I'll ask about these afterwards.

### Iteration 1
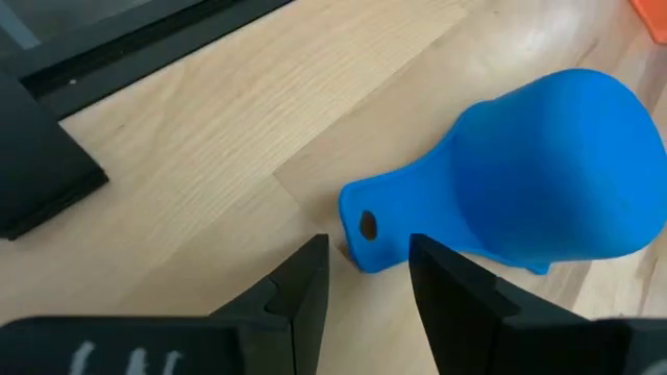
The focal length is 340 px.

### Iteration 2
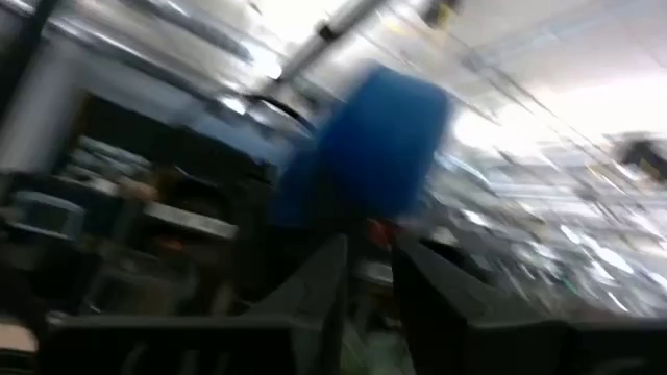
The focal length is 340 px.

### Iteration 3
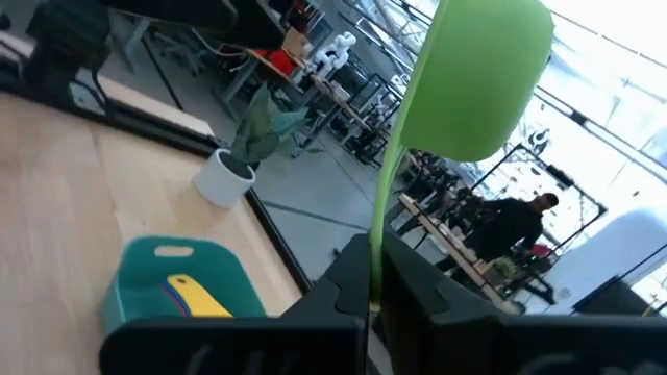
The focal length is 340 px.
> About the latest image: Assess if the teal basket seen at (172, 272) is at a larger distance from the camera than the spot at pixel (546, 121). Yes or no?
no
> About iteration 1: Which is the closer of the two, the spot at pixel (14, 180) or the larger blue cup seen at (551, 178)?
the spot at pixel (14, 180)
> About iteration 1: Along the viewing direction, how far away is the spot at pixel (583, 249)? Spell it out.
four inches
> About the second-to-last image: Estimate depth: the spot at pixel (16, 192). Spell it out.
eighty-three inches
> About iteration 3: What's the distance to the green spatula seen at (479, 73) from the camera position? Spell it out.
four inches
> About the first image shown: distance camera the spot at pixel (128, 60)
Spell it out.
four inches
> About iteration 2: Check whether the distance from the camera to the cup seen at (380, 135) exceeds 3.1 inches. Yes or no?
yes
